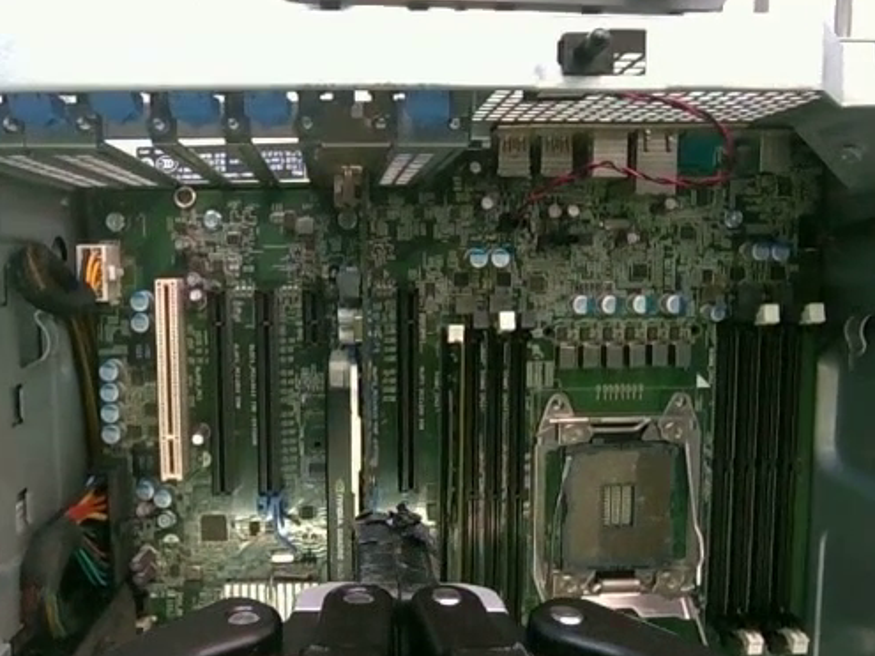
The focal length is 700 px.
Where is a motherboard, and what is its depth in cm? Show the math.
Location: (554, 370)
Edges: (101, 401), (808, 401)
Size in pixels = 808 − 101 = 707 px
Physical size ≈ 31.5 cm
Distance = focal length × physical size ÷ size in pixels = 700 × 31.5 ÷ 707 = 31.2 cm
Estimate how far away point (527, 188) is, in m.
0.300
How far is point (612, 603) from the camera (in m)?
0.308
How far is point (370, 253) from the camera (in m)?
0.304
